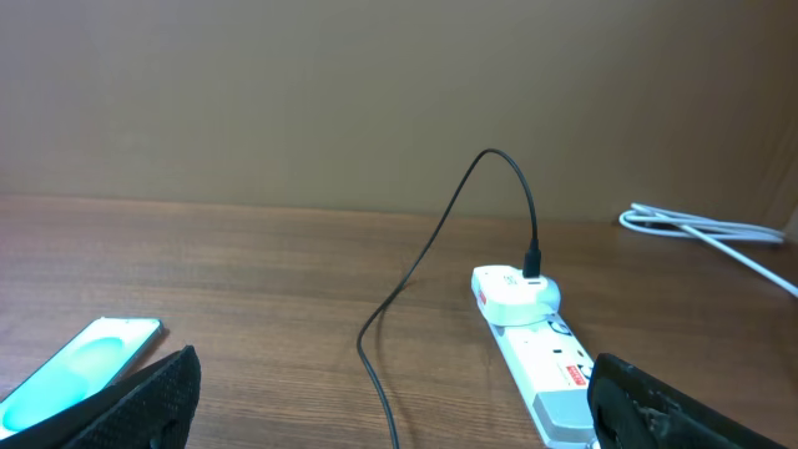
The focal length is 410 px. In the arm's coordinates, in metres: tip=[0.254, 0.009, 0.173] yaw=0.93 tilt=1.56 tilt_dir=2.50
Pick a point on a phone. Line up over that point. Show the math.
Phone: at (97, 354)
Spot straight below the gripper: below the image
Error right in the image ≈ -0.252 m
Error up in the image ≈ 0.190 m
Image right, in the arm's axes = (cos(yaw), sin(yaw)) = (cos(0.93), sin(0.93)) = (0.598, 0.802)
Image up, in the arm's axes = (-sin(yaw), cos(yaw)) = (-0.802, 0.598)
Move = error right × image right + error up × image up = -0.252 × (0.598, 0.802) + 0.190 × (-0.802, 0.598) = (-0.303, -0.088) m
Goal = tip + move = (0.254, 0.009) + (-0.303, -0.088) = (-0.049, -0.079) m
Length of the move = √((-0.303)² + (-0.088)²) = 0.316 m
Lined up before the move (within 0.02 m)? 0.316 ≥ 0.02, so no
